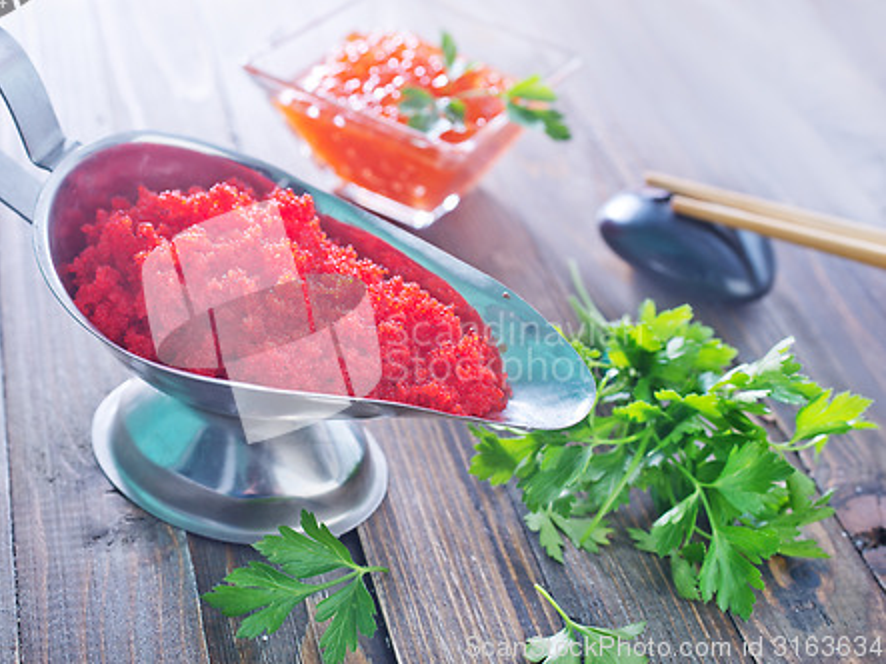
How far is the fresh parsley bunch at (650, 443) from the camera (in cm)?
53.6
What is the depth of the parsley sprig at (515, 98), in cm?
61.6
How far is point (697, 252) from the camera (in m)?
0.62
